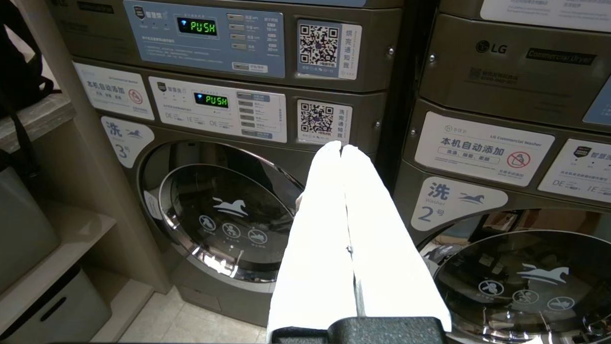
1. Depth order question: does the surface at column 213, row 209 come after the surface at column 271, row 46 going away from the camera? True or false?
true
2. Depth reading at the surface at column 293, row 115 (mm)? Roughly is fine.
615 millimeters
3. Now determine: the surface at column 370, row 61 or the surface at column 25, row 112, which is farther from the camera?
the surface at column 25, row 112
